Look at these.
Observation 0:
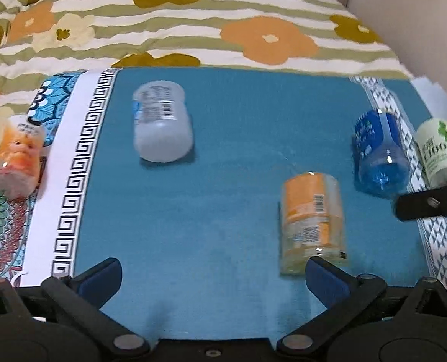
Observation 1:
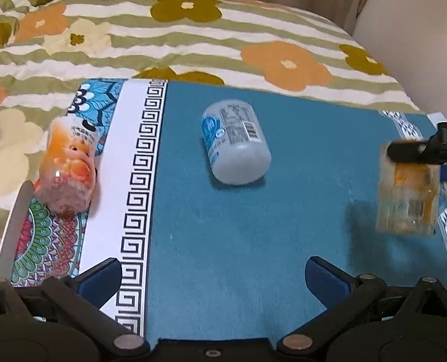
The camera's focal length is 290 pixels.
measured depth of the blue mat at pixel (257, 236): 277 mm.
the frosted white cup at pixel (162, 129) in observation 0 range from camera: 267 mm.
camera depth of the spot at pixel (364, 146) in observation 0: 299 mm.
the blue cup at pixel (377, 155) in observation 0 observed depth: 274 mm.
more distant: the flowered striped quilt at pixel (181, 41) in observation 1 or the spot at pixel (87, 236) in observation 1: The flowered striped quilt at pixel (181, 41) in observation 1.
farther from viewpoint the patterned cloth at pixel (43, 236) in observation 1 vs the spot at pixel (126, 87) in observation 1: The spot at pixel (126, 87) in observation 1.
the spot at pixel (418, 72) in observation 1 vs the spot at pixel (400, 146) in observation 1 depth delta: 741 mm.
